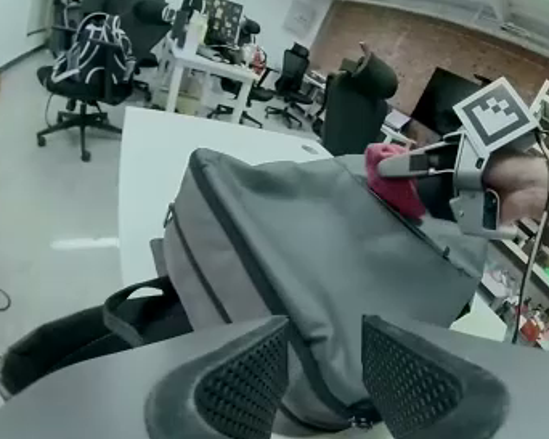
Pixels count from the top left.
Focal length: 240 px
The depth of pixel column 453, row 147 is 20.8 centimeters.
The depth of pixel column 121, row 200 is 31.3 centimeters.
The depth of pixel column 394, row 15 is 291.5 centimeters.
